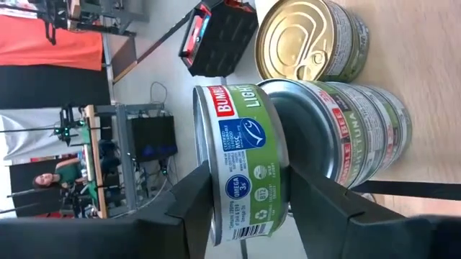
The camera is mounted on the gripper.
Input: Determine the axial distance between the fingertips and the top tin located at (297, 37).
A. 11.7 centimeters
B. 19.7 centimeters
Output: A
Input: Before grasping, in my camera's picture, do I need to go up or down to point straight at the top tin located at (297, 37)?
A. up
B. down
Output: A
